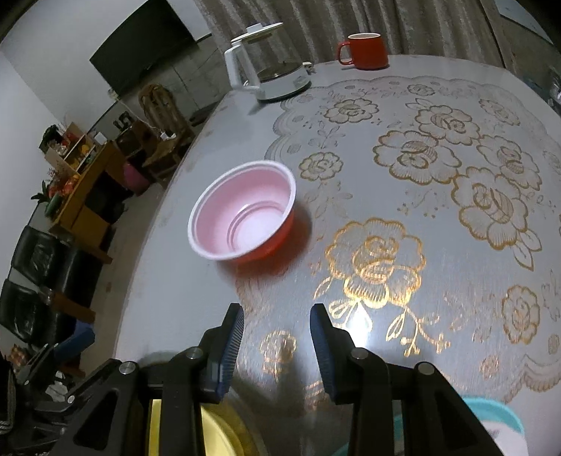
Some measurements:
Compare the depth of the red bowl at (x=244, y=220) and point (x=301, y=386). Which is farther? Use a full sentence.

Seen from the camera, of the red bowl at (x=244, y=220) and point (x=301, y=386) the further one is the red bowl at (x=244, y=220).

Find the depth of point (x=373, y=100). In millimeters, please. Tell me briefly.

In camera coordinates, point (x=373, y=100) has a depth of 337 mm.

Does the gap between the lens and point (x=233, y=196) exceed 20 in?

No.

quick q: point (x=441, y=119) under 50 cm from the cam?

Yes.

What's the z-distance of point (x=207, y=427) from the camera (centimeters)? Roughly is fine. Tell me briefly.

The camera is separated from point (x=207, y=427) by 14 cm.

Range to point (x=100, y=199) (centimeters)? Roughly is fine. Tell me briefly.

Looking through the camera, point (x=100, y=199) is about 212 cm away.

